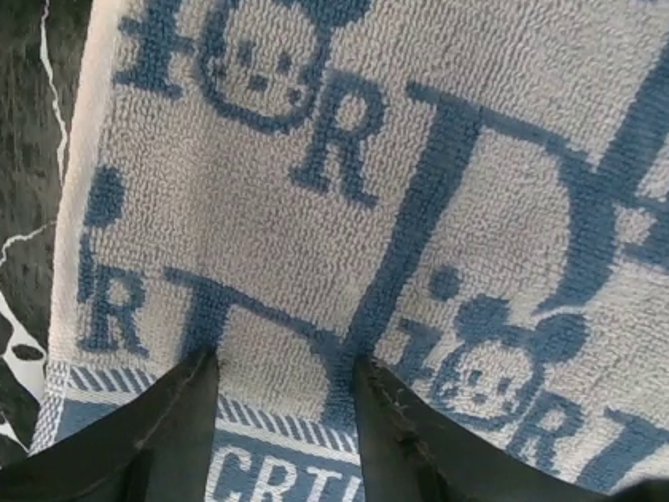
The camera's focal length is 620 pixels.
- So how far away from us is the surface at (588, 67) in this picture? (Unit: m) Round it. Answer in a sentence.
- Seen from the camera, the surface at (588, 67) lies at a depth of 0.13 meters.
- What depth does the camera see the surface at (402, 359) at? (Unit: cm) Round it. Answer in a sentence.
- In camera coordinates, the surface at (402, 359) has a depth of 15 centimeters.
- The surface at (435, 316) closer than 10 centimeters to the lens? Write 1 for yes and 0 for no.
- 0
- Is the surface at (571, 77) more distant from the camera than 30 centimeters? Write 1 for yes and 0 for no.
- 0
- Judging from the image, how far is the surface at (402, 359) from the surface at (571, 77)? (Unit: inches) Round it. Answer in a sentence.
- The Euclidean distance from the surface at (402, 359) to the surface at (571, 77) measures 3 inches.
